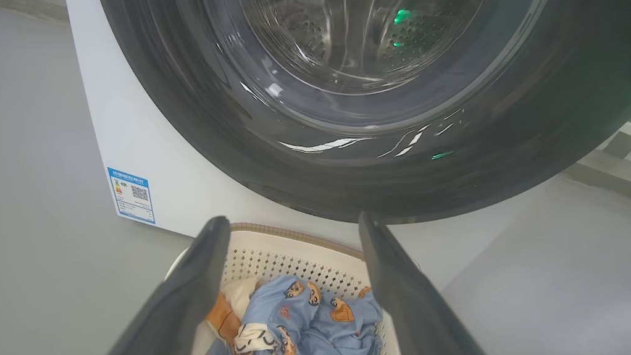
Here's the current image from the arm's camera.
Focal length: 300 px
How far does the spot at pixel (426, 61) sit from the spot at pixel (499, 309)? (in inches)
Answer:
21.4
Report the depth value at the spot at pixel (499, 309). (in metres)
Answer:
0.614
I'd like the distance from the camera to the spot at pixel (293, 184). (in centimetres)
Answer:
36.8
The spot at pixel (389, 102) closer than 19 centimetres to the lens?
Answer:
No
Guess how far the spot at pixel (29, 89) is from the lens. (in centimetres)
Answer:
74.9
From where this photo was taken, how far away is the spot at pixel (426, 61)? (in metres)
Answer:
0.336
